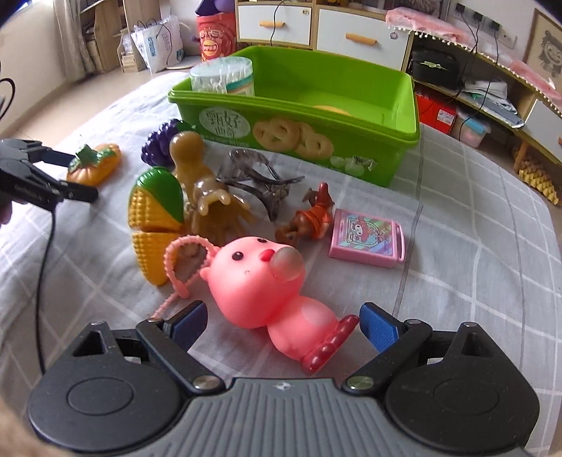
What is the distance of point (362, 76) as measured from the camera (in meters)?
0.309

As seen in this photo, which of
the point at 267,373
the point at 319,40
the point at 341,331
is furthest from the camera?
the point at 319,40

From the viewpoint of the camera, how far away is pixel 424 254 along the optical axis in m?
0.195

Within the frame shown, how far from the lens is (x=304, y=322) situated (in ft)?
0.414

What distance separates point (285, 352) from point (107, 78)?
7.770 feet

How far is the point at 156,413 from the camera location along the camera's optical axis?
42mm

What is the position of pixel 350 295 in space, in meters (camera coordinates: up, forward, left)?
(-0.035, 0.175, -0.047)

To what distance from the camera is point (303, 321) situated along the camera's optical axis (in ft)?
0.416

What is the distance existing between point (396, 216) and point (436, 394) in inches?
7.24

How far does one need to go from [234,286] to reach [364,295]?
0.313 ft

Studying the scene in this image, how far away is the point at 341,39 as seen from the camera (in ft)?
2.591

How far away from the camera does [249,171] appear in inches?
6.91

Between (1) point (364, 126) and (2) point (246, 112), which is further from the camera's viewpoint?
(2) point (246, 112)

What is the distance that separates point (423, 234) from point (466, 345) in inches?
6.04

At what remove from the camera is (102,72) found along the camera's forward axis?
1.512 meters

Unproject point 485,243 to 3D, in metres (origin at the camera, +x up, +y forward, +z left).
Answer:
(0.001, 0.203, -0.201)

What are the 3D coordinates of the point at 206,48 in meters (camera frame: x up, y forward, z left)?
(1.063, 1.085, 0.413)

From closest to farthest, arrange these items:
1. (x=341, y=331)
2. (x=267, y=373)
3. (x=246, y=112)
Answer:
1. (x=341, y=331)
2. (x=267, y=373)
3. (x=246, y=112)

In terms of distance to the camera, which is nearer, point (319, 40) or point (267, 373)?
point (267, 373)

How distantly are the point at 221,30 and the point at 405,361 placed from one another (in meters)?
1.511

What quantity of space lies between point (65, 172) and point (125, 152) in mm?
105

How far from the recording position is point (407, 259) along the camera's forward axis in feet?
0.627

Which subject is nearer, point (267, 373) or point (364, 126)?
point (267, 373)
